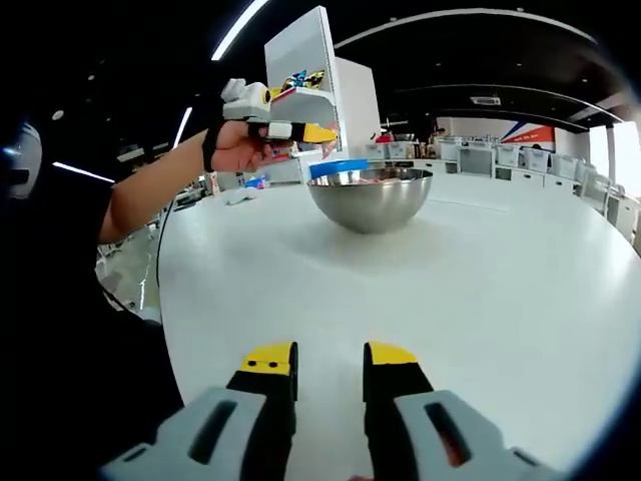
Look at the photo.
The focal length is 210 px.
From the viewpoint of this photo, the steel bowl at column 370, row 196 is 246 millimeters away.
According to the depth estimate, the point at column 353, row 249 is 292 millimeters from the camera.
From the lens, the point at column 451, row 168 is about 1997 millimeters away.
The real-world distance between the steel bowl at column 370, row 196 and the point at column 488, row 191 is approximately 542 millimeters.
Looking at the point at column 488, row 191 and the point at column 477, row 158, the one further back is the point at column 477, row 158.
